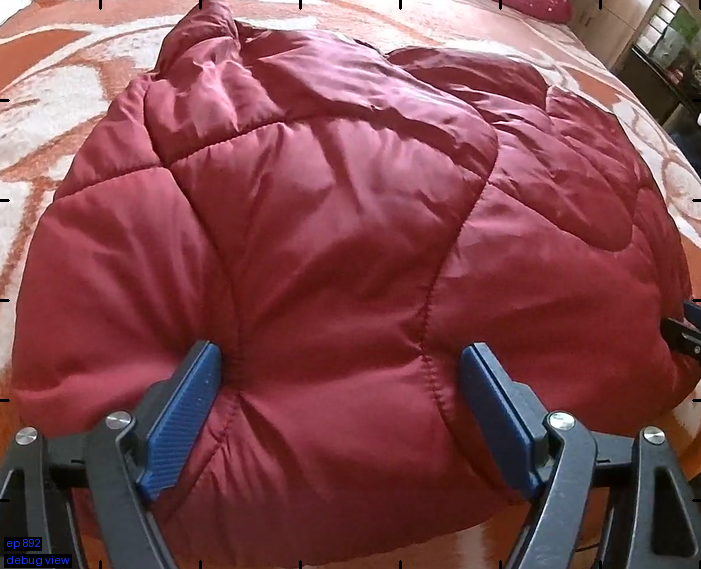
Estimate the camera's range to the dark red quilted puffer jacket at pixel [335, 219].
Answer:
0.123 m
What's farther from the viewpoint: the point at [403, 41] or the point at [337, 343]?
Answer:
the point at [403, 41]
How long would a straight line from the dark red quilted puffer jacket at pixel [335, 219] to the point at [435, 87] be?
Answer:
0.142 m
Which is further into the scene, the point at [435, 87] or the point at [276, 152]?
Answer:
the point at [435, 87]
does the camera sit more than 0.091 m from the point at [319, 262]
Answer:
yes
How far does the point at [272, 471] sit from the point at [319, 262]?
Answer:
0.069 m
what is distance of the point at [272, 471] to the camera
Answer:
0.097 m
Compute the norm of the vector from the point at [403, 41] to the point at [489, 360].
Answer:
0.481 m
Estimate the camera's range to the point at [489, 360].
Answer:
0.102 m
